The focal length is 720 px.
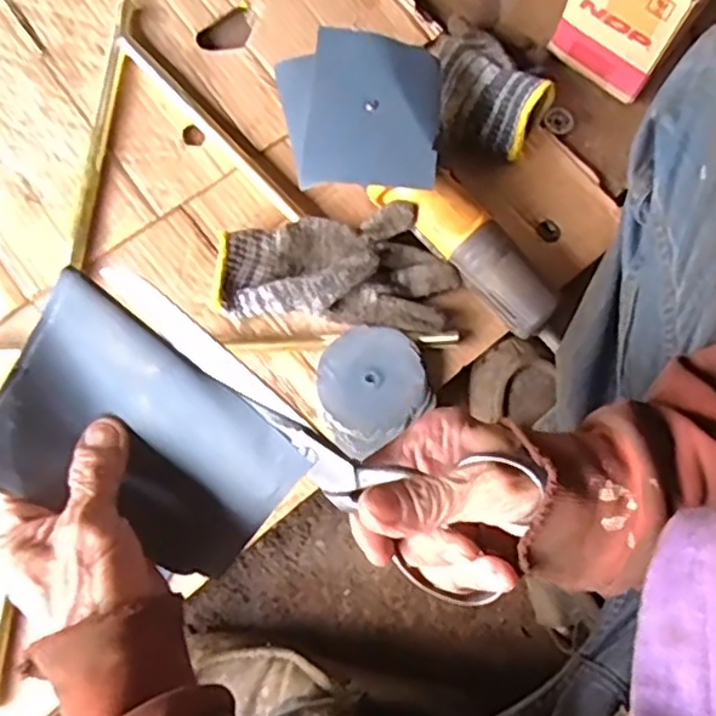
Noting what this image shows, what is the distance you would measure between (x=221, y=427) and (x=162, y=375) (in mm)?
38

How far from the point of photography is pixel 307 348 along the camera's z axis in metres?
0.654

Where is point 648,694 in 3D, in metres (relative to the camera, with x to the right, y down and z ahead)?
(0.107, 0.124, 0.263)

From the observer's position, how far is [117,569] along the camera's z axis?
32.8 centimetres

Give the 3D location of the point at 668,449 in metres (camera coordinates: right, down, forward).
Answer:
(0.147, 0.043, 0.340)

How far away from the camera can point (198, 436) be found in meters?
0.357

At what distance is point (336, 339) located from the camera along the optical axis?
651 millimetres

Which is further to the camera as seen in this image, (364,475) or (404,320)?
(404,320)

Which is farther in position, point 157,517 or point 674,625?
point 157,517

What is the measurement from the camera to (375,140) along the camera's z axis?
2.031 ft

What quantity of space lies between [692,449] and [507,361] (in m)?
0.317

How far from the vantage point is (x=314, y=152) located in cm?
61.4

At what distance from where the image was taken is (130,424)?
1.233 ft

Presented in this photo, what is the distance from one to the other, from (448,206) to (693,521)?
0.416 m

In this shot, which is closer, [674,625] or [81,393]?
[674,625]

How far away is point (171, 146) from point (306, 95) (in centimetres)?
16.1

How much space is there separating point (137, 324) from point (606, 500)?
0.781 feet

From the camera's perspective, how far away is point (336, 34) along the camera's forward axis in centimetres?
61.6

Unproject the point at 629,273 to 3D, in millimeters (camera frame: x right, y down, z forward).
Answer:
(174, -54, 458)

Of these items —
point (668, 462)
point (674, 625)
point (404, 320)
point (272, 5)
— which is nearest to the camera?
point (674, 625)

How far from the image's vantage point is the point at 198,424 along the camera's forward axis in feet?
1.159

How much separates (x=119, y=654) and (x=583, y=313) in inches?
15.76

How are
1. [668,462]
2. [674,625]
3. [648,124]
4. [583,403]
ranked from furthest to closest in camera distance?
[583,403] → [648,124] → [668,462] → [674,625]
